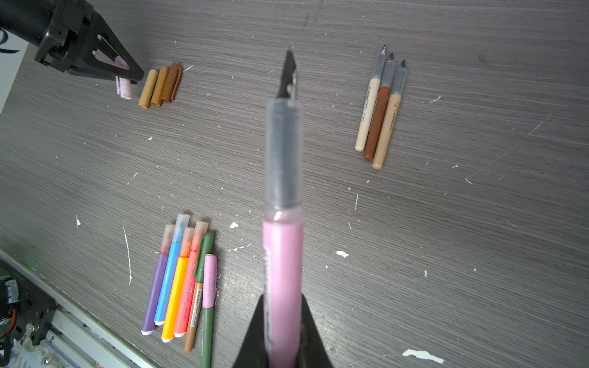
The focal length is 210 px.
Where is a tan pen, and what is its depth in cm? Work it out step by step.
Location: (402, 74)
Edge pixels: (377, 169), (404, 60)
Size in the image = sqrt((404 - 377)**2 + (169 - 60)**2) = 112 px
Actual size ~ 12.7 cm
Depth = focal length * actual size / size in the image = 210 * 12.7 / 112 = 23.8 cm
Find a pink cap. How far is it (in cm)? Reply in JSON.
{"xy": [209, 288], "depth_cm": 24.7}
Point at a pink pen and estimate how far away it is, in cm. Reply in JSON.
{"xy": [277, 331], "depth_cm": 5.8}
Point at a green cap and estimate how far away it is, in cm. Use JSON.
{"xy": [207, 239], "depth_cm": 26.2}
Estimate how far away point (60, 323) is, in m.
0.32
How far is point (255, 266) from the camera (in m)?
0.25
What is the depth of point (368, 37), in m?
0.26
